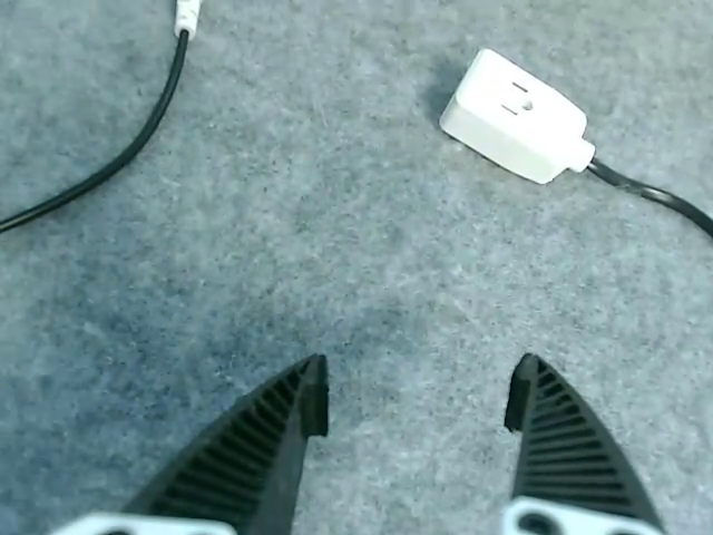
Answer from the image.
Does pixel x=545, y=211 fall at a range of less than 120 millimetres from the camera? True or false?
false
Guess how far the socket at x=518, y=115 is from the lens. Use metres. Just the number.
0.188
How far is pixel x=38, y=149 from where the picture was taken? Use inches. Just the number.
6.6
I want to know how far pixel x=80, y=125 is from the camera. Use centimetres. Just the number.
17.3
